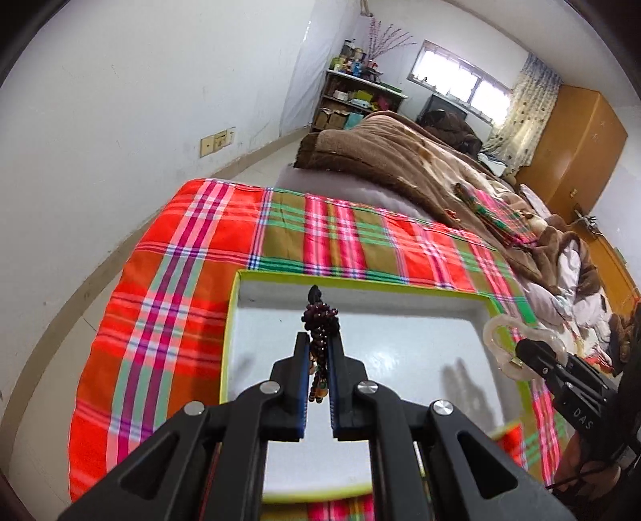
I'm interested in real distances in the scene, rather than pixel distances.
The spot at pixel (318, 112) and the spot at pixel (129, 292) are 225.6 centimetres apart.
Relative to the camera, the spot at pixel (260, 157) sits at a depth of 139.7 centimetres.
The 3D distance between the spot at pixel (400, 231) and the spot at pixel (338, 187) comes to 16.0 centimetres.
Along the camera's viewing axis, the spot at pixel (338, 187) is 42.3 centimetres out.
The photo places the spot at pixel (400, 231) at a depth of 32.3 centimetres.
